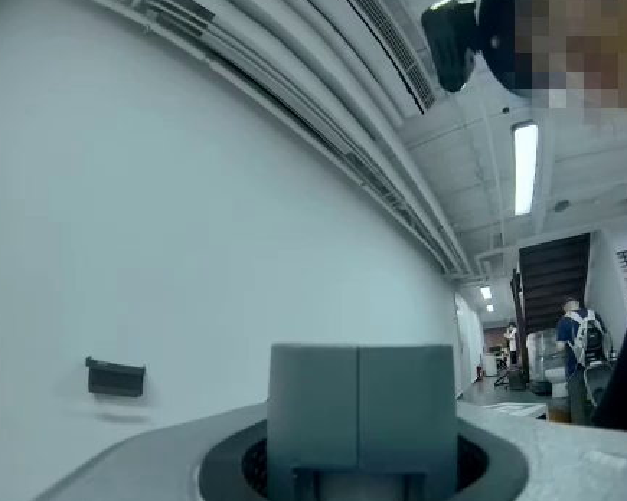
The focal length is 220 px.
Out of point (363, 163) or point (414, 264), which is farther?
point (414, 264)

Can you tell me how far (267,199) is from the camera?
3.746ft

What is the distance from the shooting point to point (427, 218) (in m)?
1.977

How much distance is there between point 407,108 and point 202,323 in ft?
5.398

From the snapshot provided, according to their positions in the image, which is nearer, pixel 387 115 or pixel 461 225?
pixel 387 115

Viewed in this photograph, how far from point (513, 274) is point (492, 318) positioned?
1434mm

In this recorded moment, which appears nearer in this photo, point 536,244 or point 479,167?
point 479,167

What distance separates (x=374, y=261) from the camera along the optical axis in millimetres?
1712

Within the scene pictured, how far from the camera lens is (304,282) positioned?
1.147 metres

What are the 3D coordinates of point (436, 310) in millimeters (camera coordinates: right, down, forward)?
(1651, 794, 2564)

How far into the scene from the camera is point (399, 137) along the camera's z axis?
1707 millimetres

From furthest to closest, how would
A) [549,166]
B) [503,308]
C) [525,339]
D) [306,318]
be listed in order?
[503,308] → [525,339] → [549,166] → [306,318]

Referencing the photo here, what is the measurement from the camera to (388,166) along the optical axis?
1544 millimetres

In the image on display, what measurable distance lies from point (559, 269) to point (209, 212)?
4.515 meters

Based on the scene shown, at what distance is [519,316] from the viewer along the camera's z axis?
285.9 centimetres

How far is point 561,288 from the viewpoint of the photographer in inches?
82.92

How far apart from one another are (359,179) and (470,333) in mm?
4245

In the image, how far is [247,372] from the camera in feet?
2.582

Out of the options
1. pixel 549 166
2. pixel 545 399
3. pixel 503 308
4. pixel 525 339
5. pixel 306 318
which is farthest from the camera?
pixel 503 308

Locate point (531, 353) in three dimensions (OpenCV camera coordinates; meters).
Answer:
(3.454, 1.581, 2.141)

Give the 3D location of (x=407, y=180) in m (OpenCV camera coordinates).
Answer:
(0.853, -0.688, 1.918)

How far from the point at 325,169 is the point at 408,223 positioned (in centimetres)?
119.3

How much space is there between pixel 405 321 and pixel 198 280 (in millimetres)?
1743
